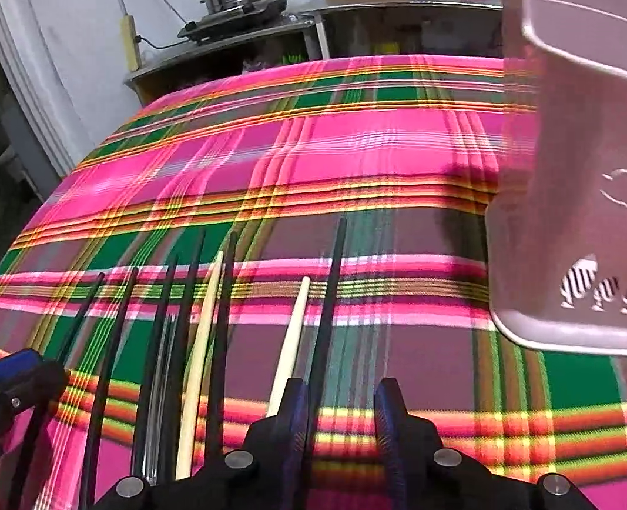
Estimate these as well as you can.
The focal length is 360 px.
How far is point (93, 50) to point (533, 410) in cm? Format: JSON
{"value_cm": 146.0}

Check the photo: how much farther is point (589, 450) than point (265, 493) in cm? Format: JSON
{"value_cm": 2.3}

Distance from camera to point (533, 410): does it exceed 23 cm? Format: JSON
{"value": false}

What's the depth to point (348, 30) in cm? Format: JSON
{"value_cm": 120.6}

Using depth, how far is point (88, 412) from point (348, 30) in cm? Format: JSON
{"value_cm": 144.2}

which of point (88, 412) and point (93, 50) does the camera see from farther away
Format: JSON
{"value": "point (93, 50)"}

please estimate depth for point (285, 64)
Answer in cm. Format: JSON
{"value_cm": 109.7}

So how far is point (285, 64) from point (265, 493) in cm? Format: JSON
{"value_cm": 124.7}

